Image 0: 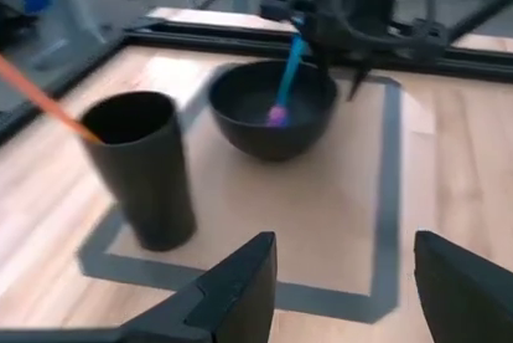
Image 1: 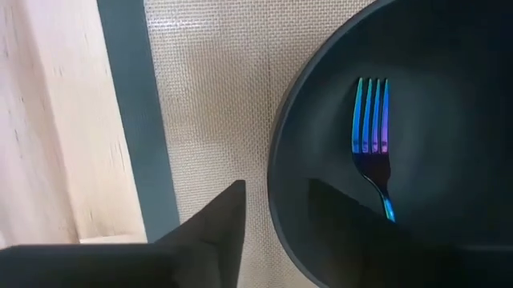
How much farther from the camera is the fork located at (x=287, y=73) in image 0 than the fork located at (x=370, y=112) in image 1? 35.7 cm
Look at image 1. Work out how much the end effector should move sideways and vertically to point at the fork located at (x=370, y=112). 5.6 cm to the right, then 2.2 cm up
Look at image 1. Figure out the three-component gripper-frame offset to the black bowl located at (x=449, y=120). 10.5 cm to the right, then 1.6 cm up, then 5.3 cm forward
